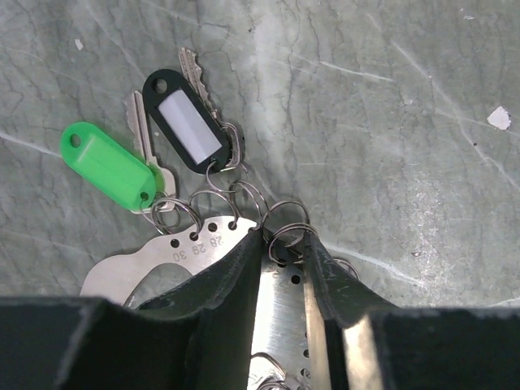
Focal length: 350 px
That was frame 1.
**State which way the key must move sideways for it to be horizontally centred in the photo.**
Right.

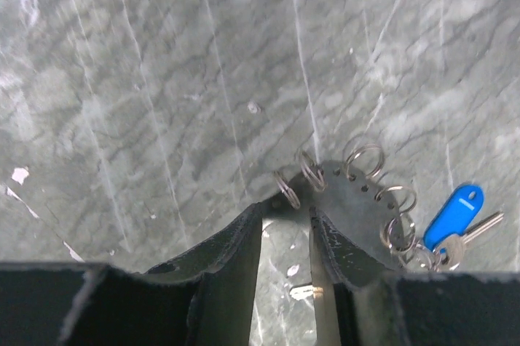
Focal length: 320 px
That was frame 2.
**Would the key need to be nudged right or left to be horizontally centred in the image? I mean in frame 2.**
Left.

